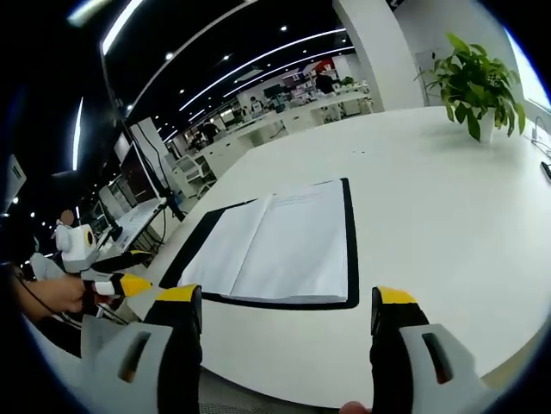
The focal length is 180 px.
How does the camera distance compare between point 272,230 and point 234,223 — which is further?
point 234,223

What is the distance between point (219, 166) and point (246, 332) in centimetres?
287.7

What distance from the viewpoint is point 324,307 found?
210 mm

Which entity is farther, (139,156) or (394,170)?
(139,156)

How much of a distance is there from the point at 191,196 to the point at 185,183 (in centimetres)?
30.5

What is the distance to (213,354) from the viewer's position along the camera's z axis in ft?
0.64

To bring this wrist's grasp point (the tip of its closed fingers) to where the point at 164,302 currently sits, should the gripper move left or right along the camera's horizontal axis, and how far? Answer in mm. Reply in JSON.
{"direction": "left", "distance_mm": 93}

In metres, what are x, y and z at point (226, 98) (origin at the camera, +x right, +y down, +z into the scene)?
(-1.889, -3.809, 5.147)

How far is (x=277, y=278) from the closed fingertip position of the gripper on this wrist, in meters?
0.15

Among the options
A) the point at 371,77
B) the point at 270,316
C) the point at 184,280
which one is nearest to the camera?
the point at 270,316

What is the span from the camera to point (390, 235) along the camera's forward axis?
0.25 meters

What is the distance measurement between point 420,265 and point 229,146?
2788mm

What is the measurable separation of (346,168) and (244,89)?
645.1 cm

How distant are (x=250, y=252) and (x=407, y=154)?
47.6 centimetres

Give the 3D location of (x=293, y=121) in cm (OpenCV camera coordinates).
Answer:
(14.6, -120.3, 223.8)

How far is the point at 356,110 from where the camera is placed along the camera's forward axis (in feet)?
12.91

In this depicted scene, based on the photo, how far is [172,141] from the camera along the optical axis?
192.64 inches

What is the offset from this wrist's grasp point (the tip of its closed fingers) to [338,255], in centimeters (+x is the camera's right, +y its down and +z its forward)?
(7.9, 0.5, 12.9)

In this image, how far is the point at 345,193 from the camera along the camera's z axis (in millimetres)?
382

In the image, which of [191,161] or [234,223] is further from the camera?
[191,161]

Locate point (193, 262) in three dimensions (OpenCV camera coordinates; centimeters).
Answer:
(-22.4, 13.1, 40.6)

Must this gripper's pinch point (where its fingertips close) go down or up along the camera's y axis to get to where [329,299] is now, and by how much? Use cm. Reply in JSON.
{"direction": "down", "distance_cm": 5.3}

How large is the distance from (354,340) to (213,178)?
3.46 meters

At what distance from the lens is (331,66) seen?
15.712 ft

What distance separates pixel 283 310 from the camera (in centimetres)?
22.9

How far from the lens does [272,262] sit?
300 mm

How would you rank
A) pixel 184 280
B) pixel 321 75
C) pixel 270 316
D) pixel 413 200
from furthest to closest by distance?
pixel 321 75, pixel 184 280, pixel 413 200, pixel 270 316
